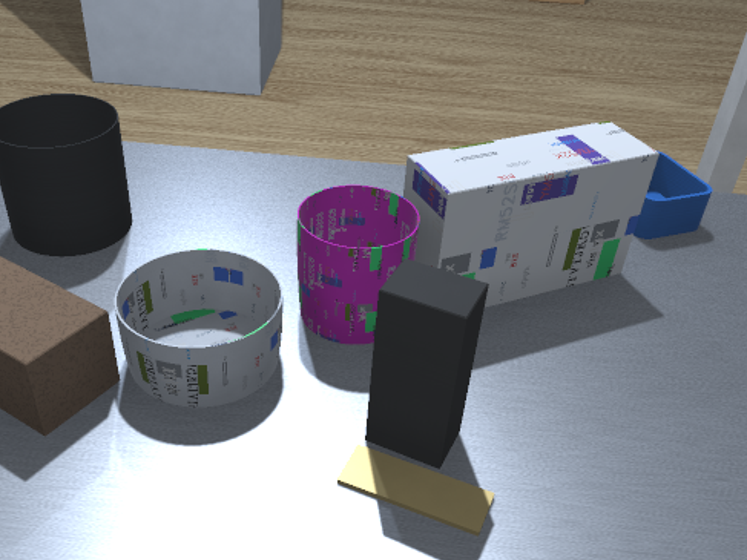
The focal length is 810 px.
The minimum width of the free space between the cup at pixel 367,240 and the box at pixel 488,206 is 0.7 cm.
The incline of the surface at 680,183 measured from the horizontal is 90 deg.
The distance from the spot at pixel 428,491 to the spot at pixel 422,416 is 4.6 cm.
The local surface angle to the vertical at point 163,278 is 1 deg.
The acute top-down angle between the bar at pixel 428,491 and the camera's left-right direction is 22 deg.
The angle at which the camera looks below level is 35 deg.
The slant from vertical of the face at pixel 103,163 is 0 deg.
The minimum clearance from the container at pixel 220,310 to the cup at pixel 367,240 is 2.3 cm.
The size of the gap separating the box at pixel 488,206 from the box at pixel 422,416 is 10.2 cm.
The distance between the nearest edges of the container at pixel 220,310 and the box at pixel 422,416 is 8.2 cm.
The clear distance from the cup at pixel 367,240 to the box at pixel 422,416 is 6.4 cm.
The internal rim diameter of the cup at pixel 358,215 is 8.6 cm.
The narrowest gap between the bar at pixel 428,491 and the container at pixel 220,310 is 8.5 cm.
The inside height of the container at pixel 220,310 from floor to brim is 5.3 cm.
